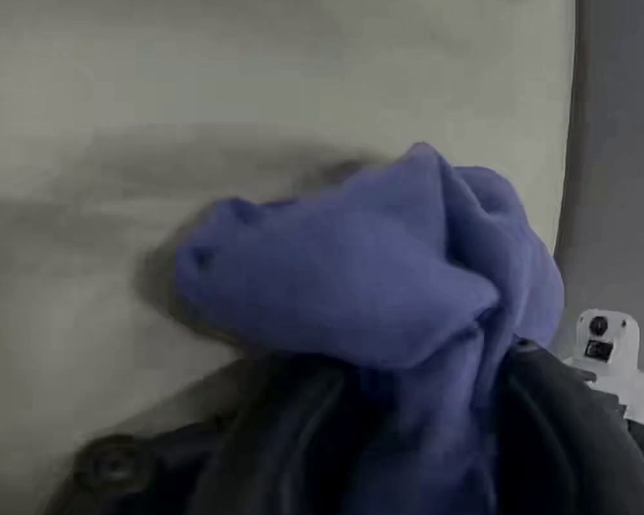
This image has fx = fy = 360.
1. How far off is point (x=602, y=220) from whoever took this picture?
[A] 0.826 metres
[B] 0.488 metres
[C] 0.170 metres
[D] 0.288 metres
A
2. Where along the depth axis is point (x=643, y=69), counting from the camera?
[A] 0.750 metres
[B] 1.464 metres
A
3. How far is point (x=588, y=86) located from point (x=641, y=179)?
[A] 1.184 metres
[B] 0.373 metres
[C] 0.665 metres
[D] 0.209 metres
B
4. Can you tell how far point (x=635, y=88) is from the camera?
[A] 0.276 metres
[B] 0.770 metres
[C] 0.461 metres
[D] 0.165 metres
B
